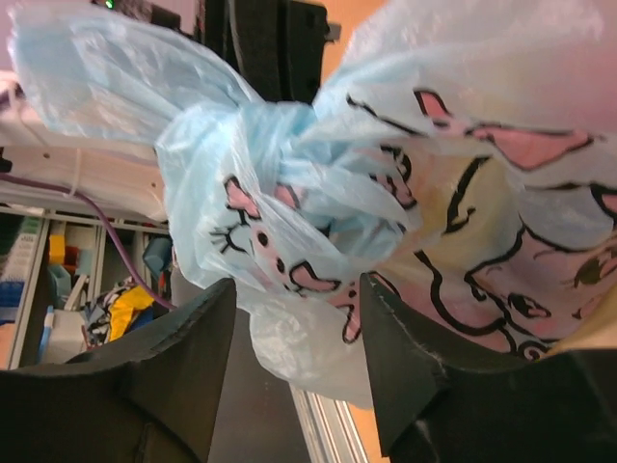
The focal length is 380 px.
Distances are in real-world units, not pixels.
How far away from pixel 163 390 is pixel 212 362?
0.04 meters

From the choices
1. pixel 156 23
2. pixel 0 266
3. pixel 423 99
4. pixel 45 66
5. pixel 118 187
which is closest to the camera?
pixel 423 99

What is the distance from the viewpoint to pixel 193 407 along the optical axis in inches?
3.75

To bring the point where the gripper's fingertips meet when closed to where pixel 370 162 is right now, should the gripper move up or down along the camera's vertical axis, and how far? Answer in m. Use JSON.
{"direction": "up", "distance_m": 0.043}

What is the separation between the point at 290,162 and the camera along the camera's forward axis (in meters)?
0.13

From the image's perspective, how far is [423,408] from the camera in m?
0.07

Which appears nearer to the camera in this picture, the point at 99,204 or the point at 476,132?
the point at 476,132

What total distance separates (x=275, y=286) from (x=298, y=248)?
2.4cm

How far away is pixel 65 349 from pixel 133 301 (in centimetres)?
34.9

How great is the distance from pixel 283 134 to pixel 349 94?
2.6cm

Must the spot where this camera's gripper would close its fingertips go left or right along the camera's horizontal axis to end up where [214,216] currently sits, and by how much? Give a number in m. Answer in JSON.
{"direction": "left", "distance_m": 0.031}

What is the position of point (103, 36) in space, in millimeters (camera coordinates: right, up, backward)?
(-81, 78, -147)

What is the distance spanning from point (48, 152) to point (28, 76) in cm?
30.6

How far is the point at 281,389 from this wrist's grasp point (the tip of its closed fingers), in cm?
39.5

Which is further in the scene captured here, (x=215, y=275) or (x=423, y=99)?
(x=215, y=275)

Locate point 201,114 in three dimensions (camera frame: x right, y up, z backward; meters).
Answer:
(-0.043, 0.047, -0.150)

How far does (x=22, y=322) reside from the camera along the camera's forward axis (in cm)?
160.7

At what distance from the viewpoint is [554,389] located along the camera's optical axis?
0.04 meters

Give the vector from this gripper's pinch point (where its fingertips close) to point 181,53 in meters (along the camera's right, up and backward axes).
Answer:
(-0.046, 0.092, -0.003)

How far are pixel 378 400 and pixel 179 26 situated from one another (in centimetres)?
25.8

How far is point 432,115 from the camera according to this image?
12.2 cm

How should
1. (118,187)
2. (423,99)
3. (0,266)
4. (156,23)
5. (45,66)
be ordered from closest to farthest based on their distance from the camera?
(423,99)
(45,66)
(156,23)
(118,187)
(0,266)

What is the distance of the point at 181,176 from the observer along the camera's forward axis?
15.3 centimetres

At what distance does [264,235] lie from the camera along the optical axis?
138 millimetres

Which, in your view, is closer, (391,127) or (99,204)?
(391,127)

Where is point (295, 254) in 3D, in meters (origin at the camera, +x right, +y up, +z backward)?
(-0.005, -0.007, -0.136)

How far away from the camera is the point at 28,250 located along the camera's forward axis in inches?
74.05
